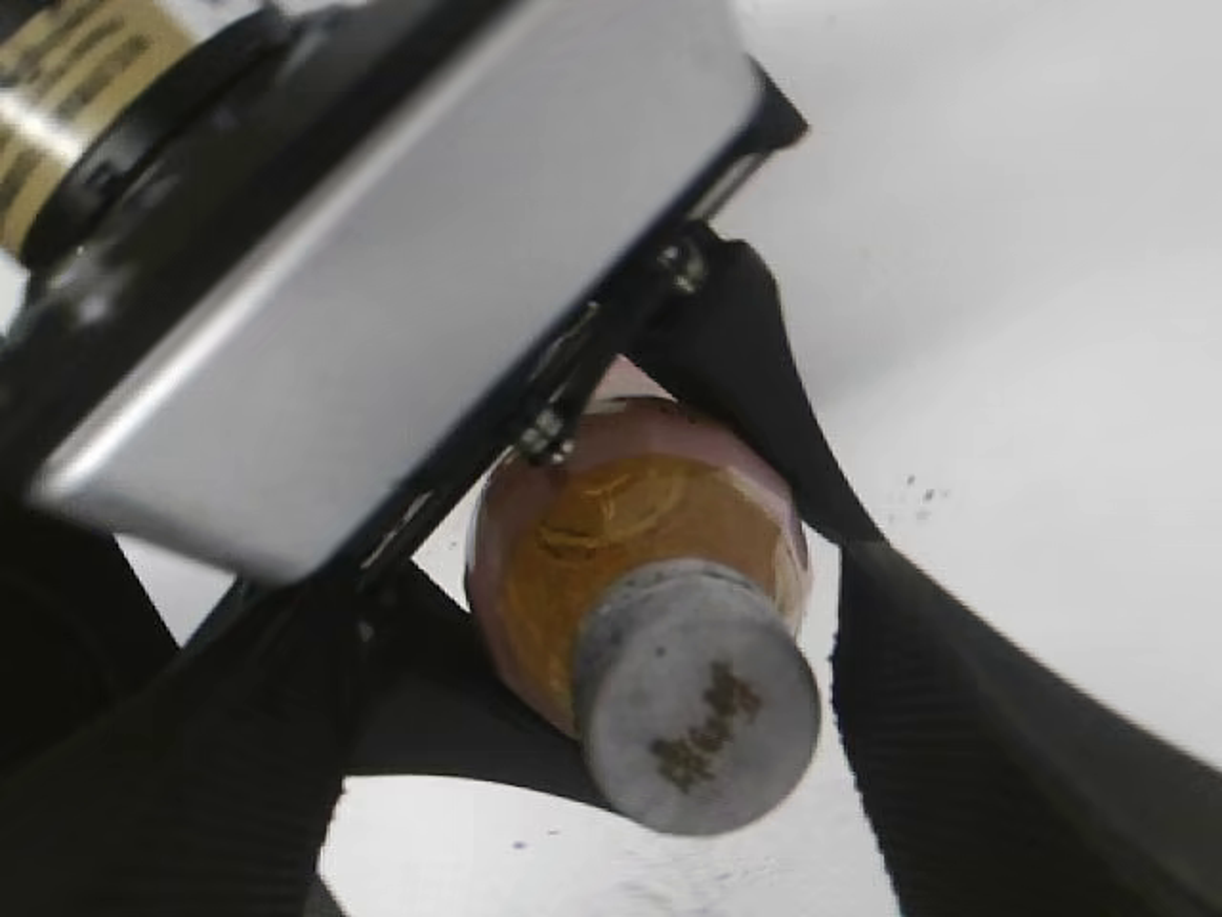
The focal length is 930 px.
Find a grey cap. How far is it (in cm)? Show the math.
Location: (694, 682)
Edge pixels: (661, 562), (728, 830)
Size in the image = sqrt((728 - 661)^2 + (830 - 562)^2) = 276 px
Real size: about 3.5 cm
Depth = focal length * real size / size in the image = 930 * 3.5 / 276 = 11.8 cm
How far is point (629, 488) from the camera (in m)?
0.15
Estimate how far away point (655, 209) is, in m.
0.09
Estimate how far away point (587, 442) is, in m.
0.16
